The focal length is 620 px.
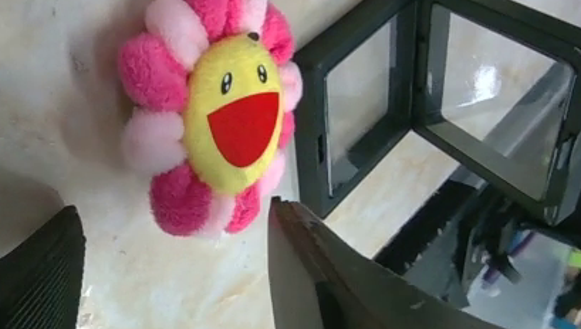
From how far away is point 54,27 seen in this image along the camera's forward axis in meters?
0.121

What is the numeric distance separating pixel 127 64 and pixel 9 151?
0.032 meters

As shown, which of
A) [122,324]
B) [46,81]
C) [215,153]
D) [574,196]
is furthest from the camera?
[574,196]

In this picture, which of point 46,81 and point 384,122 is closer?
point 46,81

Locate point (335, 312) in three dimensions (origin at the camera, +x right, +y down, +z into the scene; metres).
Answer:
(0.006, 0.022, 0.093)

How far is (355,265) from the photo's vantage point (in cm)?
11.3

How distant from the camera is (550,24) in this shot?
19.7 cm

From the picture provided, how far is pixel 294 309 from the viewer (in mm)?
119

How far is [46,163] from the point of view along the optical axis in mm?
132

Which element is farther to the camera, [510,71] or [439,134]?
[510,71]

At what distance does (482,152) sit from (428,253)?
0.156 metres

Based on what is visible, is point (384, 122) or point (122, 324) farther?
point (384, 122)

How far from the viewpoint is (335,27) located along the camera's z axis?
0.207 meters

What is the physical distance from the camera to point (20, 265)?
0.097 m

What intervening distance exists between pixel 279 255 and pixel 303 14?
0.086 m

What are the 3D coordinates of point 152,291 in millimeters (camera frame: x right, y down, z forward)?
(-42, 39, 184)

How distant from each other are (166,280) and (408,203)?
177mm

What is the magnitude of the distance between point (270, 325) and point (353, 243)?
6.0 centimetres

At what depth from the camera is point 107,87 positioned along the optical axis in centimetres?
13.9

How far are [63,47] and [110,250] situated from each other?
61 millimetres

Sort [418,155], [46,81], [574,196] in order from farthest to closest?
[418,155] → [574,196] → [46,81]

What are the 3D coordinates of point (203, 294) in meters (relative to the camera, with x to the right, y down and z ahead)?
(-0.030, 0.044, 0.208)

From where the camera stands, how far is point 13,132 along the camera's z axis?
12.2 cm
